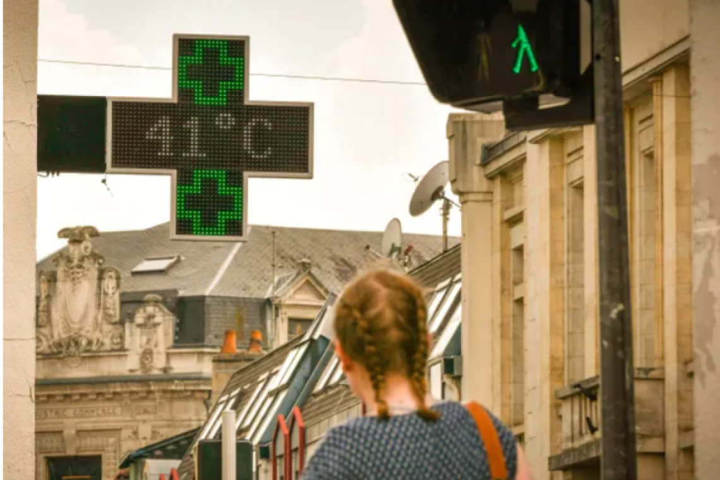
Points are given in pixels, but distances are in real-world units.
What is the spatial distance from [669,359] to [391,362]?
634 inches

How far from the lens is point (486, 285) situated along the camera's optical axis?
3133 centimetres

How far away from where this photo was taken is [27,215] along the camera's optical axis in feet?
39.1

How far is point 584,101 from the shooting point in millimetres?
6941

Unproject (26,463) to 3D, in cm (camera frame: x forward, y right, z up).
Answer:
(1177, -172, -116)

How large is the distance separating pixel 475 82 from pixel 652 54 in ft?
46.2

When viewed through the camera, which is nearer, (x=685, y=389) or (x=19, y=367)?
(x=19, y=367)

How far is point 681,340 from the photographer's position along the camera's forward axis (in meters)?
20.7

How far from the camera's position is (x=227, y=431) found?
56.1 ft

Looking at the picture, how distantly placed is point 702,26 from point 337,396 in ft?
117

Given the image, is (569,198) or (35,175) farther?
(569,198)

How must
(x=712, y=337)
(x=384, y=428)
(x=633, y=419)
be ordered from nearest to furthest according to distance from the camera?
1. (x=384, y=428)
2. (x=633, y=419)
3. (x=712, y=337)

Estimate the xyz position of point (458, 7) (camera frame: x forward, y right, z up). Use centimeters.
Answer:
(679, 30, 69)

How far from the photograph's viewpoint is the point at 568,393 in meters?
23.9

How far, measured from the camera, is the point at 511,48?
6672 millimetres

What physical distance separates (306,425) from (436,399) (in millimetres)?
44238

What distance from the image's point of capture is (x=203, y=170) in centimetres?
1241

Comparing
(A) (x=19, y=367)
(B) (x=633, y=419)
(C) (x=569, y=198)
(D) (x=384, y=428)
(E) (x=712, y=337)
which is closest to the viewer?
(D) (x=384, y=428)

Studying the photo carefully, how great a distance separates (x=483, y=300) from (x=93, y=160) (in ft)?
63.1

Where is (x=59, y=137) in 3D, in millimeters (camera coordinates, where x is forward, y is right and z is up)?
(12430, -1645, 561)

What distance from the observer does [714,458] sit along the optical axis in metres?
13.3

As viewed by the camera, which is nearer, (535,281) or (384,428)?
(384,428)

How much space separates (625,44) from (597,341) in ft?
13.4
